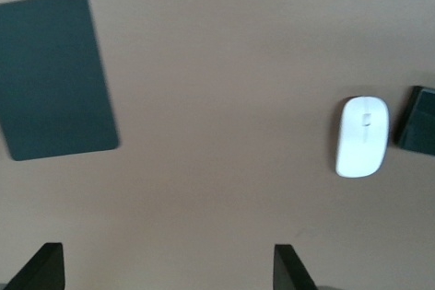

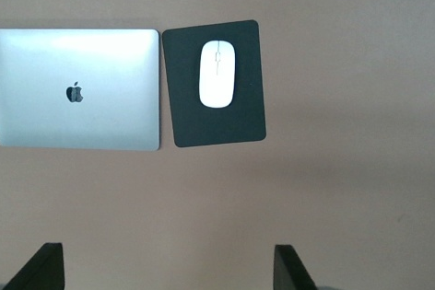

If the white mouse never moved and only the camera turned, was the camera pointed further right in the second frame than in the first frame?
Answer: Yes.
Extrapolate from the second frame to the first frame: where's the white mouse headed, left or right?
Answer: Right.
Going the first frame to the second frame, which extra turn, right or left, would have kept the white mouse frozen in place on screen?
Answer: Left.
